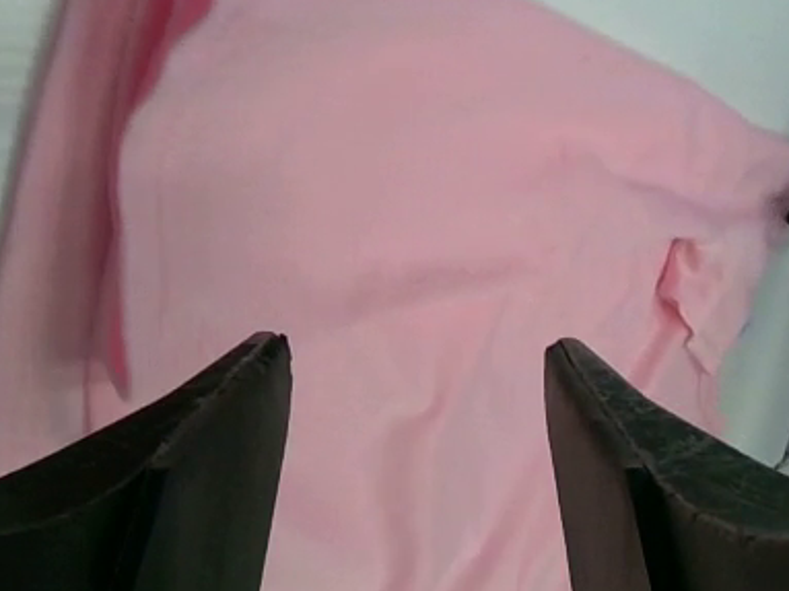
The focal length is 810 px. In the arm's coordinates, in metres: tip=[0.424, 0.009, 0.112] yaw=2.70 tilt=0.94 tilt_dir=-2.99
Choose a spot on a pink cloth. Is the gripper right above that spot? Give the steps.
Pink cloth: pixel (310, 132)
Spot straight below the gripper: (139, 212)
Offset right in the image ~ 0.059 m
Offset up in the image ~ 0.008 m
Image right, in the arm's axes = (cos(yaw), sin(yaw)) = (cos(2.70), sin(2.70)) = (-0.904, 0.427)
Image up, in the arm's axes = (-sin(yaw), cos(yaw)) = (-0.427, -0.904)
Move = offset right * image right + offset up * image up = 0.059 * (-0.904, 0.427) + 0.008 * (-0.427, -0.904) = (-0.057, 0.018) m
New position = tip + move = (0.424, 0.009) + (-0.057, 0.018) = (0.367, 0.027) m
Distance to move = sqrt((-0.057)**2 + 0.018**2) = 0.060 m
Lined up (within 0.02 m)? 0.060 >= 0.02, so no
